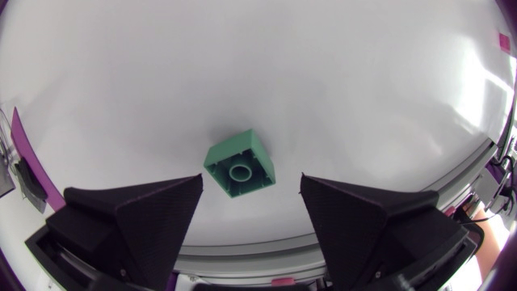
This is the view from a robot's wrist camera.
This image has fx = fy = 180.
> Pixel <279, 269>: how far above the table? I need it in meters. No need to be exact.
about 0.04 m
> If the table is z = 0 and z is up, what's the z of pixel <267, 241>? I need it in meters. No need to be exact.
about 0.00 m
